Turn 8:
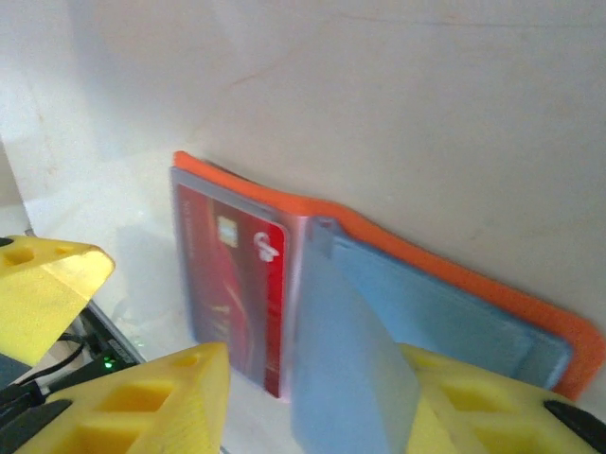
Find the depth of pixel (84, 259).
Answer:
5.9 in
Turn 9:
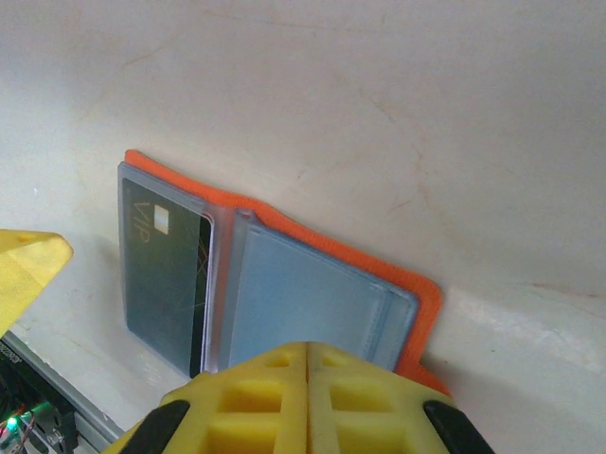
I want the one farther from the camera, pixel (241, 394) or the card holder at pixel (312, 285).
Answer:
The card holder at pixel (312, 285)
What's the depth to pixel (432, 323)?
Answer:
4.5 in
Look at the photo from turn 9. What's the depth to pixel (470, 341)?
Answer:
4.3 in
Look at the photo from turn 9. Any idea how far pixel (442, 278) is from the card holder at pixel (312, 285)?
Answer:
1.7 in
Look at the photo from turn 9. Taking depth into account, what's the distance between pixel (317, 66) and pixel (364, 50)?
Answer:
0.6 in
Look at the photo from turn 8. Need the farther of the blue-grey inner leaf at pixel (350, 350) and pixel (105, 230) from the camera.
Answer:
Pixel (105, 230)
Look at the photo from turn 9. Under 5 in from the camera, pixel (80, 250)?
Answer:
No
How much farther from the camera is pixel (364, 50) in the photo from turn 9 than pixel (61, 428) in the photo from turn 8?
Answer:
1.8 in
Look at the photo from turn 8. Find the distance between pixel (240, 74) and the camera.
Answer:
4.9 in
